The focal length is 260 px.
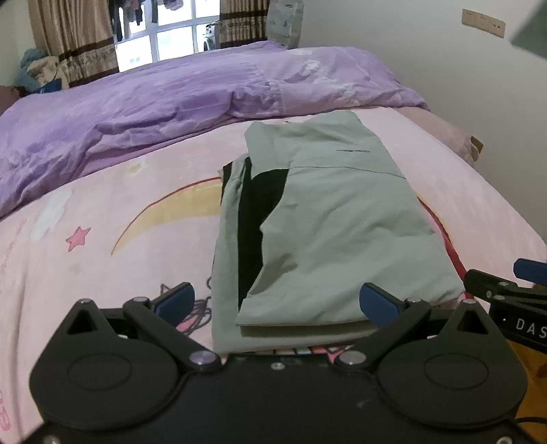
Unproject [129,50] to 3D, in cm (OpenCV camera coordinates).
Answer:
(-185.7, -213.5, 219.7)

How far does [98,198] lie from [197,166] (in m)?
0.206

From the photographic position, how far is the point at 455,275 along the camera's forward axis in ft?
0.788

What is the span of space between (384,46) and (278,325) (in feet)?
5.963

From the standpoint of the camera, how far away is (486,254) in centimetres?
27.5

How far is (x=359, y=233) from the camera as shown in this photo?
0.986ft

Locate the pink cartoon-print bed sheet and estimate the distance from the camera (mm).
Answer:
[103, 239], 327 mm

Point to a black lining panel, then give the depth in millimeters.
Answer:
(252, 227), 299 millimeters

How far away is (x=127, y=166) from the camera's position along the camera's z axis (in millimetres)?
445

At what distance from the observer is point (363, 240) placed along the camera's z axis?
0.292 metres

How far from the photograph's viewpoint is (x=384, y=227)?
1.008 feet

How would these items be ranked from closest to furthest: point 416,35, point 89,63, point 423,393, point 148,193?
point 423,393, point 148,193, point 416,35, point 89,63

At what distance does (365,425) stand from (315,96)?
666 mm

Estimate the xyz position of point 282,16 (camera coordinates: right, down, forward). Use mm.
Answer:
(38, -1988, 1848)

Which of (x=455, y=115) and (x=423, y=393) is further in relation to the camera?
(x=455, y=115)

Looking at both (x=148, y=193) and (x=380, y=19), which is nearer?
(x=148, y=193)

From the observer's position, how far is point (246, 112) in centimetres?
58.9

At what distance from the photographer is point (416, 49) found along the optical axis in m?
1.101

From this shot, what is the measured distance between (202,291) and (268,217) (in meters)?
0.119
